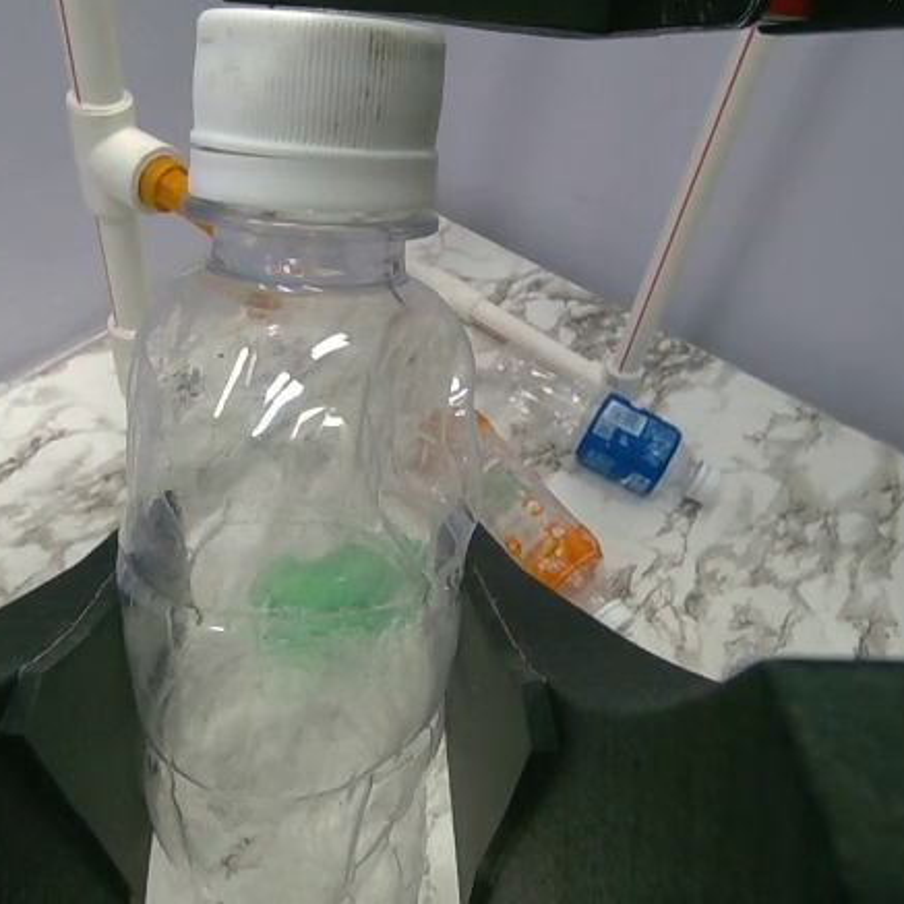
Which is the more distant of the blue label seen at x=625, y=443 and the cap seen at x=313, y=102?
blue label
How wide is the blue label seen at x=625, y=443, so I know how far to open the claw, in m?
0.068
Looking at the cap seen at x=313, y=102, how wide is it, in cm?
2.8
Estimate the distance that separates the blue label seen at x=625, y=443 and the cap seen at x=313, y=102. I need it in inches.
24.4
